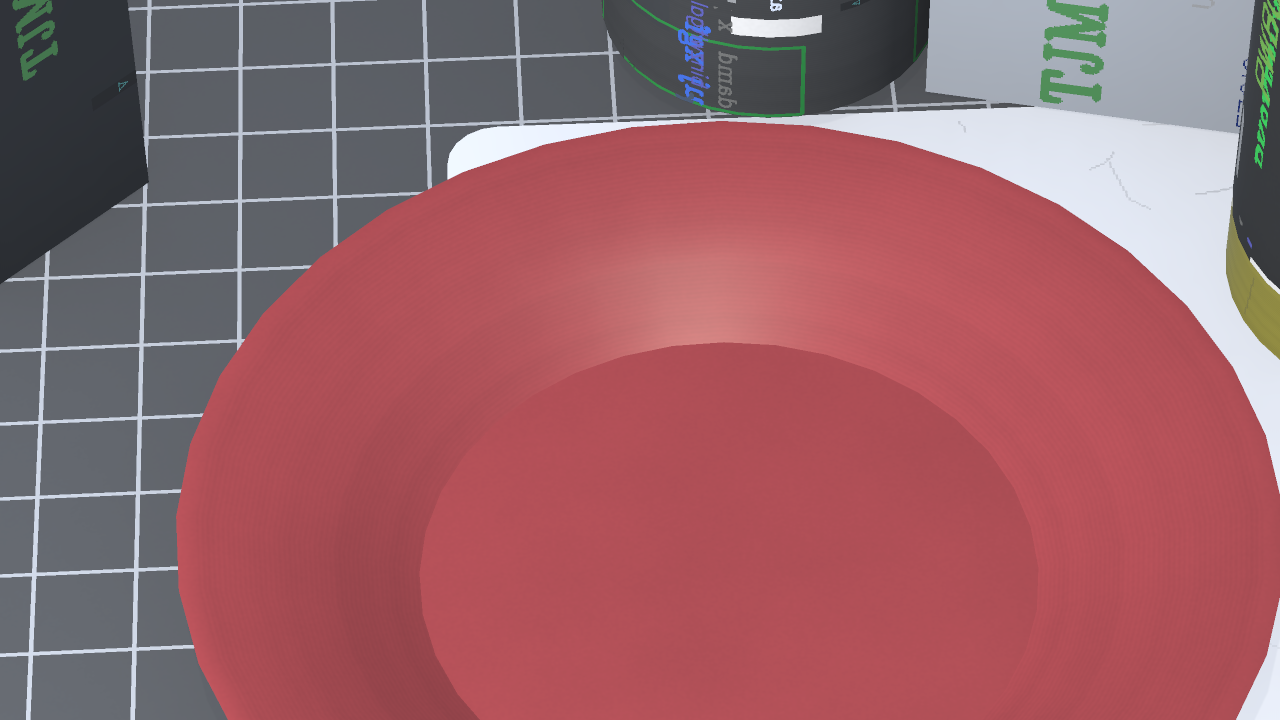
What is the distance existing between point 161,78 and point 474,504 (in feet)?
0.406

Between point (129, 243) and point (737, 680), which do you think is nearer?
point (737, 680)

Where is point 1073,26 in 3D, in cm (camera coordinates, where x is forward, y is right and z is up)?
(87.0, 7.8, 6.0)

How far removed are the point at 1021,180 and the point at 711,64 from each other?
6.0 cm

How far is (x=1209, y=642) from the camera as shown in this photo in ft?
2.565

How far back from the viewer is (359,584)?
0.802m

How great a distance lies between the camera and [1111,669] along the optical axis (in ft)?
2.576

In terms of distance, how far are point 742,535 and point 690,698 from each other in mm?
36

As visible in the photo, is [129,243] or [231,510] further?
[129,243]

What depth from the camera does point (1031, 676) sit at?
2.596 feet

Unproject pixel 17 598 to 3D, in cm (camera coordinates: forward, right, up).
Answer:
(81.2, -10.4, -4.0)

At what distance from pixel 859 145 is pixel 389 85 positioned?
9.4 cm

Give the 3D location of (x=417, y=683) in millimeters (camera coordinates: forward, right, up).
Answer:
(790, -36, -53)

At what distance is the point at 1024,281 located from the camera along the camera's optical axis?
0.838 metres

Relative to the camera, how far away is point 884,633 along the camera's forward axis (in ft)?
2.623

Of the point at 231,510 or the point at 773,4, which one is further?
the point at 773,4

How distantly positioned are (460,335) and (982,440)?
92 millimetres

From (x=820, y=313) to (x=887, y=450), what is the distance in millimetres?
31

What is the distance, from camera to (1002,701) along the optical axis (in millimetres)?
789

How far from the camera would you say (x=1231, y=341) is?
0.848 m

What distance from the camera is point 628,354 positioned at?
0.842m
